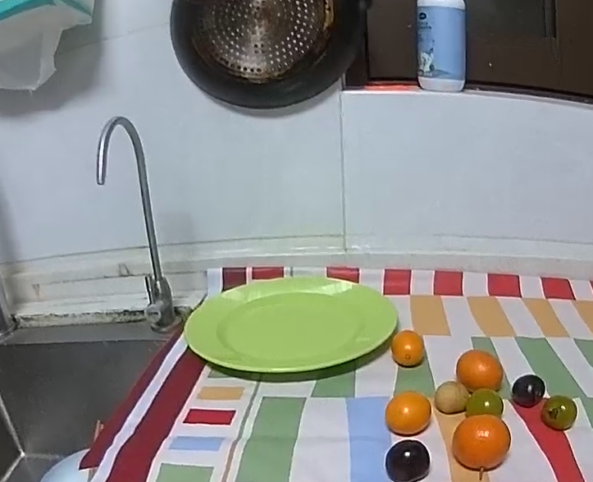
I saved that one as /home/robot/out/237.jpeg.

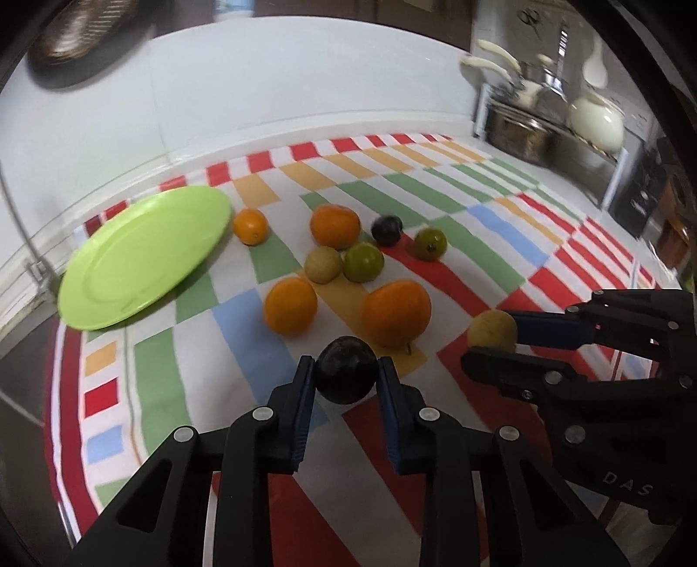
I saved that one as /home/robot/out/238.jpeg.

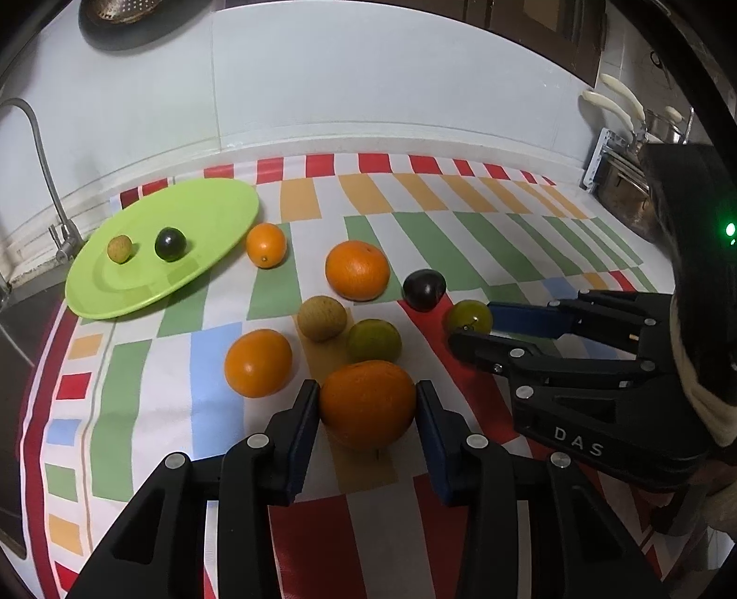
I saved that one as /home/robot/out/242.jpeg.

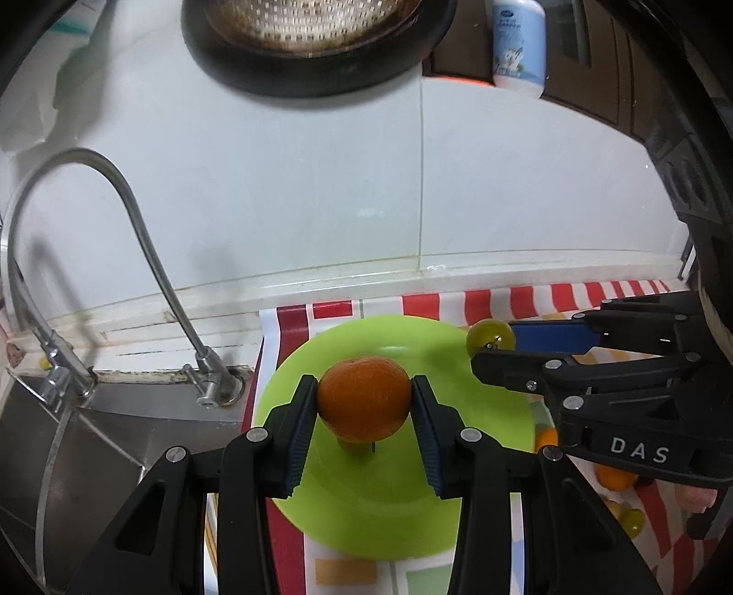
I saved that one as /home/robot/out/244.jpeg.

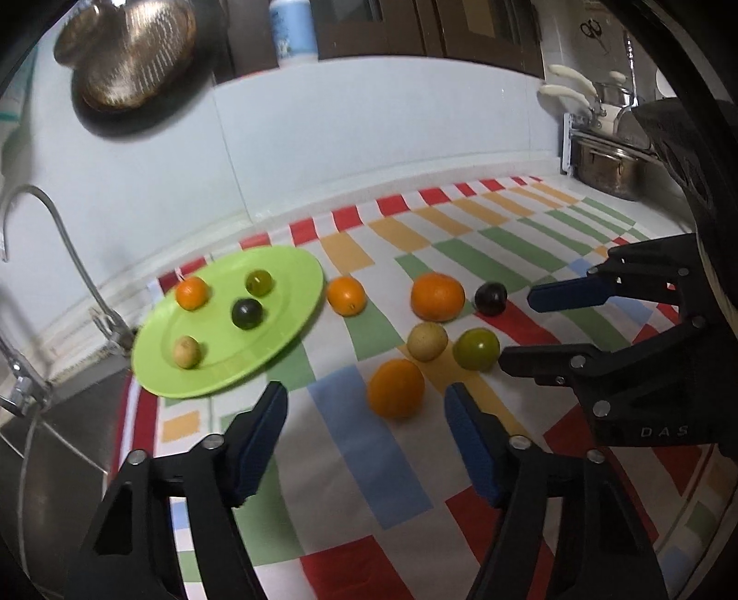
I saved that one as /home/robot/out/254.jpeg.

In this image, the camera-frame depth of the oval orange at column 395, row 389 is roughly 0.147 metres.
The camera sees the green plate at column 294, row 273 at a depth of 0.282 metres.
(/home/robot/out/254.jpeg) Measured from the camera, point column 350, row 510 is 0.120 metres away.
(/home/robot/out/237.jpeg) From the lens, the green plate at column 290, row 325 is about 0.532 metres away.
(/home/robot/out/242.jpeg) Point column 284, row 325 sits 0.169 metres from the camera.
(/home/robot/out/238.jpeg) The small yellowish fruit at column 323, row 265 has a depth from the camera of 0.181 metres.
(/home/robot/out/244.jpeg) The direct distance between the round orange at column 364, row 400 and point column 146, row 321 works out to 0.343 metres.
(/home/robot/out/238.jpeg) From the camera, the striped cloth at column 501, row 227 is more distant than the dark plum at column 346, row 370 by 0.149 metres.
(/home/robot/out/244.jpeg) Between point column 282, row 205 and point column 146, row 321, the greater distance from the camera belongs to point column 146, row 321.
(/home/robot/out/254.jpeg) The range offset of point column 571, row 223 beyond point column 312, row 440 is 0.161 metres.
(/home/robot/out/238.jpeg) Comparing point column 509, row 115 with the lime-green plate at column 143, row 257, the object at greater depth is point column 509, row 115.
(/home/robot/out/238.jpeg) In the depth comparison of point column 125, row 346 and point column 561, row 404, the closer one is point column 561, row 404.
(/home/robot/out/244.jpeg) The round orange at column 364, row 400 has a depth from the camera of 0.096 metres.
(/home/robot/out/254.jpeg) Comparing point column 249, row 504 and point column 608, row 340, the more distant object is point column 608, row 340.
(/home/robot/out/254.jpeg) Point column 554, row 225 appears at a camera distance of 0.318 metres.
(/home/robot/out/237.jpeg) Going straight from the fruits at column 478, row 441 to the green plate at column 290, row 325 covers 0.272 metres.
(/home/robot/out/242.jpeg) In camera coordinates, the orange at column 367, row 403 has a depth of 0.096 metres.
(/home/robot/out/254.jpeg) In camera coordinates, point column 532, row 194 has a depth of 0.412 metres.
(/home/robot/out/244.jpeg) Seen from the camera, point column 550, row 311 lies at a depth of 0.299 metres.
